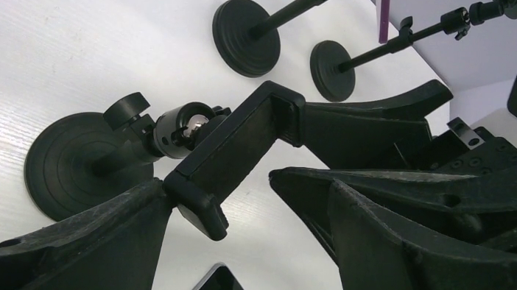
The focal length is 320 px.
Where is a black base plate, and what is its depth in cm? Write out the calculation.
Pixel: (249, 54)
Opposite edges: (227, 1), (264, 74)
Size in the image = √((264 - 227)² + (74 - 1)²) = 82 px
Real size ≈ 10.9 cm
Depth = focal length × real size / size in the image = 320 × 10.9 / 82 = 42.5 cm
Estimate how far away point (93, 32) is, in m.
0.328
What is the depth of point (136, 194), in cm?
11.7
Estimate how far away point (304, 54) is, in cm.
53.7
